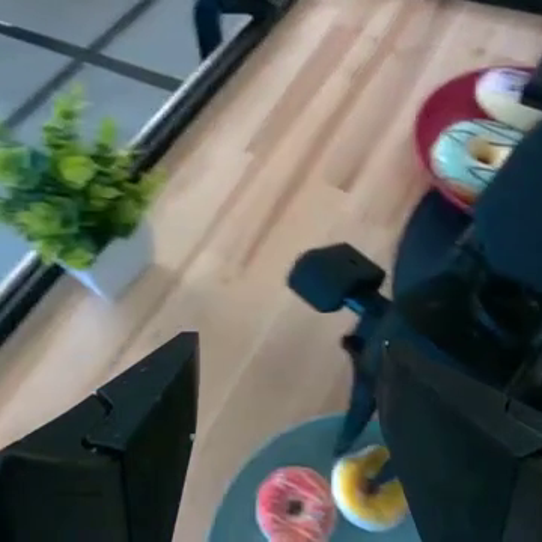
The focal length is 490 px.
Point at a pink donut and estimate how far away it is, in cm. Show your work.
Location: (295, 503)
Opposite edges: (256, 504), (331, 504)
Apparent size = 331 - 256 = 75 px
Real size ≈ 4.7 cm
Distance from the camera = focal length * real size / apparent size = 490 * 4.7 / 75 = 30.7 cm
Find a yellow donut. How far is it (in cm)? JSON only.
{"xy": [375, 511], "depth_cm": 29.2}
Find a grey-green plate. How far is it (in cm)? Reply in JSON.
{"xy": [301, 446], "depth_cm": 32.8}
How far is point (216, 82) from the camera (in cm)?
54.4
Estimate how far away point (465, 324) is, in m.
0.21
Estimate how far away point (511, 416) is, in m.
0.07
